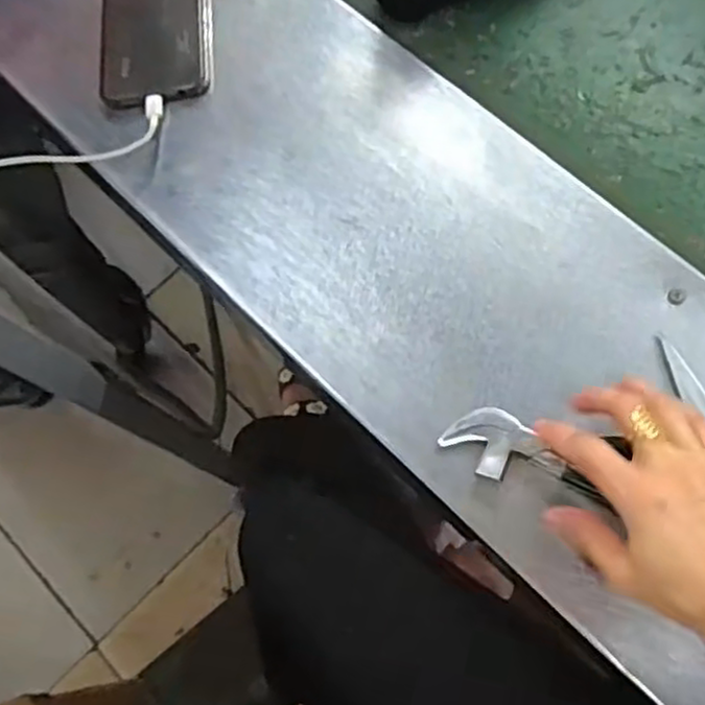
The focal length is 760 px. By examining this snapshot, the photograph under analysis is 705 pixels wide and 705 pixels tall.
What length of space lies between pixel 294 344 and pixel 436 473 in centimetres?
13.1

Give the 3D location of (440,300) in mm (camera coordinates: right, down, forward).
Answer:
(63, -37, 522)

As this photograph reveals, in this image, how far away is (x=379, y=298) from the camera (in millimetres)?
532

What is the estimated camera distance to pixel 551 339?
0.495 m

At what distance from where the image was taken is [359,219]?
552mm

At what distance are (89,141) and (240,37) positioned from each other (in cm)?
14.2

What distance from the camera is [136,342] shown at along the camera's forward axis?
142.8cm

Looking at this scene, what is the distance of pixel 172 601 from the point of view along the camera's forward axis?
1.274 meters

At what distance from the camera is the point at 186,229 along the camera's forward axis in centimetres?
58.0

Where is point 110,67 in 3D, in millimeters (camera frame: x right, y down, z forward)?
(-182, -223, 623)

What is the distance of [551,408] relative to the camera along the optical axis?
482 millimetres

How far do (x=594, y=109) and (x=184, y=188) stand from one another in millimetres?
322

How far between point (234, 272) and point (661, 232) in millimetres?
309

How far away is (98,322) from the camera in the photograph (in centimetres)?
113.7

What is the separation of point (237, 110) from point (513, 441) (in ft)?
1.102

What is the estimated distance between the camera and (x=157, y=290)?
1449 millimetres

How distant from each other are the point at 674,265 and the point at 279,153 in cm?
30.2

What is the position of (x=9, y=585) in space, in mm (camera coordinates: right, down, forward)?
(-550, 381, 1397)
